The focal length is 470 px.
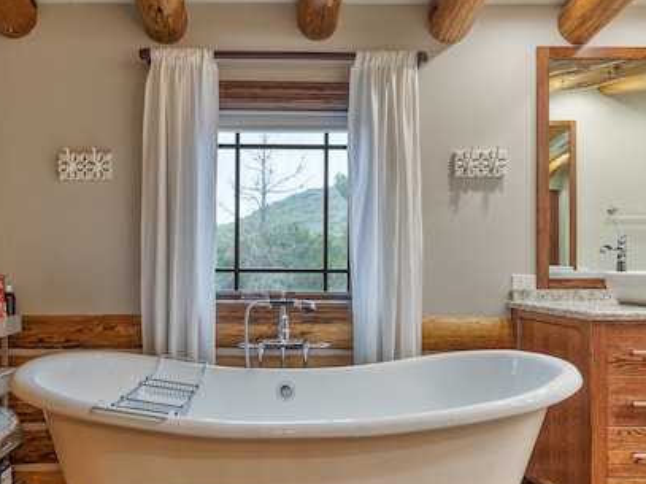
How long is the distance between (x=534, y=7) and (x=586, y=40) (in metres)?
0.29

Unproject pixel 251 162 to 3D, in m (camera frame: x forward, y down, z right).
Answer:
(2.44, -0.42, -0.39)

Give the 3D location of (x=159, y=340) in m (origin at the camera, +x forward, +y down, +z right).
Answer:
(2.00, 0.44, -0.74)

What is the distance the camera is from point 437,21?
7.39ft

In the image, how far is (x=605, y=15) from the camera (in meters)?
2.23

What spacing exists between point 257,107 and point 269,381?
4.28ft

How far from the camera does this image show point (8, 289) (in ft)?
6.50

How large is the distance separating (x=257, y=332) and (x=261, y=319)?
6 cm

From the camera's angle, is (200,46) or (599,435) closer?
(599,435)

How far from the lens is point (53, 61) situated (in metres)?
2.13

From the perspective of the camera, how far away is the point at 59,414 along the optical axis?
1253mm

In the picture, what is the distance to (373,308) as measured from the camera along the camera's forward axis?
6.99 feet

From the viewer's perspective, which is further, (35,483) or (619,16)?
(619,16)

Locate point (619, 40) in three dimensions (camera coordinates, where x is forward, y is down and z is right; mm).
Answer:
(2485, -975, 1422)

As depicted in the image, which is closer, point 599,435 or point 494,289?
point 599,435

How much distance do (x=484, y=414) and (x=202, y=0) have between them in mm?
2107

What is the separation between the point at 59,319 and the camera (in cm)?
208

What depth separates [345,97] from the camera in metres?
2.31

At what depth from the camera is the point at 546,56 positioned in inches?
95.1

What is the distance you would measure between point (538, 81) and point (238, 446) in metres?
2.17

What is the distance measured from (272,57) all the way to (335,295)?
1.19 metres
